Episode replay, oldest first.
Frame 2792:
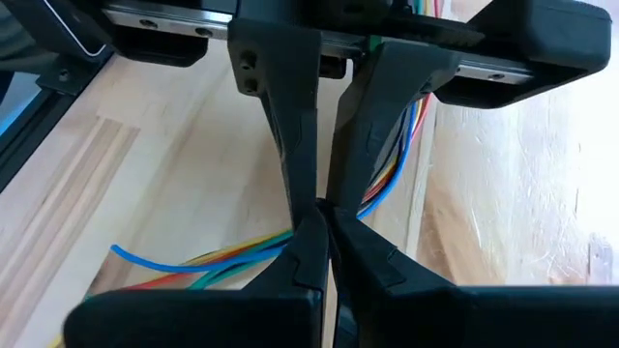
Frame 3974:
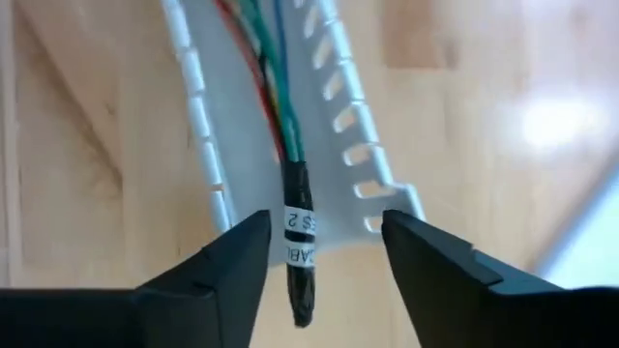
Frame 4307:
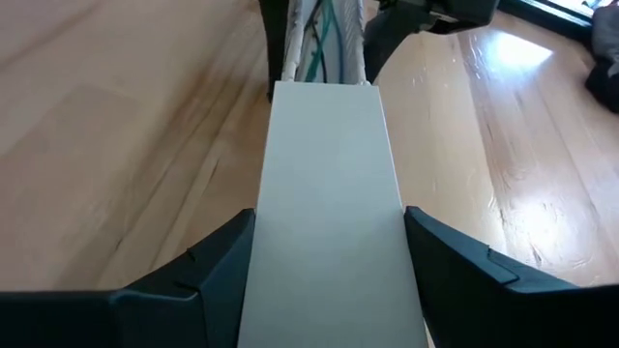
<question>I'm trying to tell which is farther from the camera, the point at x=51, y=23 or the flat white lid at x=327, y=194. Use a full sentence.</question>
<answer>For the point at x=51, y=23 versus the flat white lid at x=327, y=194, the deeper object is the point at x=51, y=23.</answer>
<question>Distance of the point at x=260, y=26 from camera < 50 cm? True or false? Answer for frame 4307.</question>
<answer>true</answer>
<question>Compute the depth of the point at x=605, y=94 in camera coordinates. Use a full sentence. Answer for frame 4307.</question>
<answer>The z-distance from the camera to the point at x=605, y=94 is 32.7 cm.</answer>
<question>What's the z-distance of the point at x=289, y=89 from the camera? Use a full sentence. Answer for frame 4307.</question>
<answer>The point at x=289, y=89 appears at a camera distance of 13.4 cm.</answer>
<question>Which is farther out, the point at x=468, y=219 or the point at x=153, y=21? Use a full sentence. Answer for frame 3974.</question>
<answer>Of the point at x=468, y=219 and the point at x=153, y=21, the one farther from the camera is the point at x=468, y=219.</answer>
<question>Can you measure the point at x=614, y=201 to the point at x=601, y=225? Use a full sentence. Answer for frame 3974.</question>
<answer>Measured point to point, the point at x=614, y=201 and the point at x=601, y=225 are 1.6 cm apart.</answer>
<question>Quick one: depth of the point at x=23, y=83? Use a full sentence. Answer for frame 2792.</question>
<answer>Looking through the camera, the point at x=23, y=83 is about 17.4 cm away.</answer>
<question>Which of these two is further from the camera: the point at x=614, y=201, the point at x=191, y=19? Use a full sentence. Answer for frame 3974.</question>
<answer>When the point at x=614, y=201 and the point at x=191, y=19 are compared by camera distance, the farther is the point at x=614, y=201.</answer>
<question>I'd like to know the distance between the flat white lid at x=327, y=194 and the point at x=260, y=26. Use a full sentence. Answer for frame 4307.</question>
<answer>The 3D distance between the flat white lid at x=327, y=194 and the point at x=260, y=26 comes to 20.1 cm.</answer>
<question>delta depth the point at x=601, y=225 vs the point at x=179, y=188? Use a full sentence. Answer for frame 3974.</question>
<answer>Relative to the point at x=179, y=188, the point at x=601, y=225 is further back by 4.6 cm.</answer>
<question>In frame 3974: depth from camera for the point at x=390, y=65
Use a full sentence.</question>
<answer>The camera is separated from the point at x=390, y=65 by 15.9 cm.</answer>
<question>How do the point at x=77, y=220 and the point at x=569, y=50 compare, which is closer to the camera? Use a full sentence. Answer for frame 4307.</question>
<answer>Between the point at x=77, y=220 and the point at x=569, y=50, the one closer to the camera is the point at x=77, y=220.</answer>
